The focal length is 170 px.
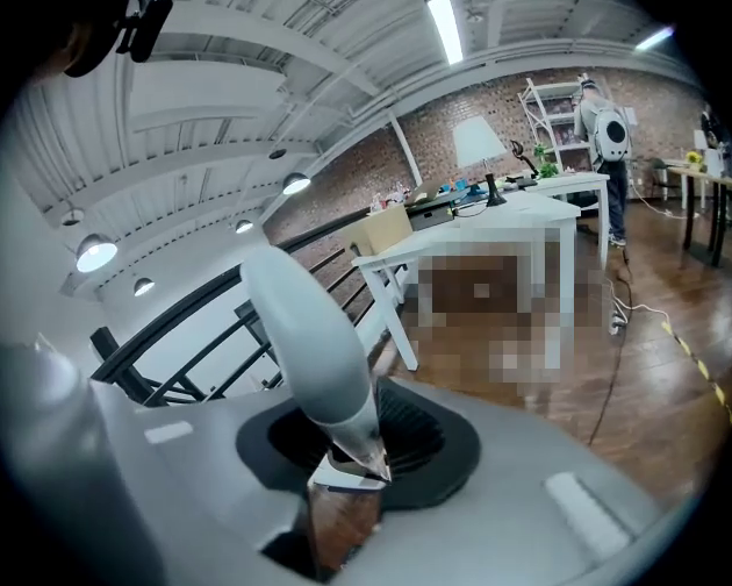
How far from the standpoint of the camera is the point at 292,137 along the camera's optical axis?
259.4cm

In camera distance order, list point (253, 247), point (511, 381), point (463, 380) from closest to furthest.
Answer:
point (511, 381), point (463, 380), point (253, 247)

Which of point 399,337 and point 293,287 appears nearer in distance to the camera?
point 293,287

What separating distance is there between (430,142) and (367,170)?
52.72 inches

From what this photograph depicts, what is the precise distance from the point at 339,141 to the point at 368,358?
391.2cm

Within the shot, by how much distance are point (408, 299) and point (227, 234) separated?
6045 millimetres

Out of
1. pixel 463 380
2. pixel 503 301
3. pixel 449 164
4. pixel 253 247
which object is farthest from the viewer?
pixel 253 247

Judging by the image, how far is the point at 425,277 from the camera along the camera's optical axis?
206.5 cm

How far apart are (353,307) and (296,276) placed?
551.2 cm

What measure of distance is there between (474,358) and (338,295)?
16.693 ft

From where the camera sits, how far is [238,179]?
300.1cm

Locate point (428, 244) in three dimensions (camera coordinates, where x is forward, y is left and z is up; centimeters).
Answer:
(55.3, -20.7, 16.0)

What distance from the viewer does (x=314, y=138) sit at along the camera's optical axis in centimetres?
299.1

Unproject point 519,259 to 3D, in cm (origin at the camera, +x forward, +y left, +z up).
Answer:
(145.5, -158.9, 33.7)

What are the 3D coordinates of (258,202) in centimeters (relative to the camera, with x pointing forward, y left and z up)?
(500.2, 365.3, 306.9)

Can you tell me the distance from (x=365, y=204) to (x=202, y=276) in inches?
196.30

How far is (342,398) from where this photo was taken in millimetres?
65

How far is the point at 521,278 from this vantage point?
1240 millimetres

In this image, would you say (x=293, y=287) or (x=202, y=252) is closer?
(x=293, y=287)

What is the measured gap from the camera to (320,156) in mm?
3303

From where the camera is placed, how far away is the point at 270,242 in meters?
6.10

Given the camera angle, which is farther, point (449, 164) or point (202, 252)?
point (202, 252)

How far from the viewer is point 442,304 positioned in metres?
1.48
